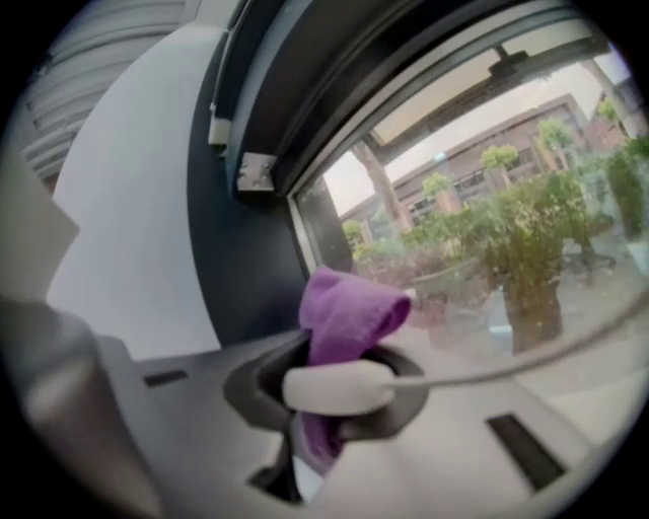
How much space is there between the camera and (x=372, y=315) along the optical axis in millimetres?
77

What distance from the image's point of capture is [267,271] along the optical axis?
0.484ft

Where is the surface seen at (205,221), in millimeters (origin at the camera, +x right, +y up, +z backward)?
(-115, 33, -120)

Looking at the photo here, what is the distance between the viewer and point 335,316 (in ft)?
0.286

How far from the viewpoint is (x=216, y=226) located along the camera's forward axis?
126 millimetres

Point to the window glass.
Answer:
(488, 234)

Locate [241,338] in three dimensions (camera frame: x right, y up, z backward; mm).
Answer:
(-78, -74, -119)

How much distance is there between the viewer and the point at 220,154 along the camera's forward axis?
136mm

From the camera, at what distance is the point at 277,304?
0.478ft

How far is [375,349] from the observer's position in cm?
7.5

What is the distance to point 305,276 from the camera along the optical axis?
17.2 centimetres
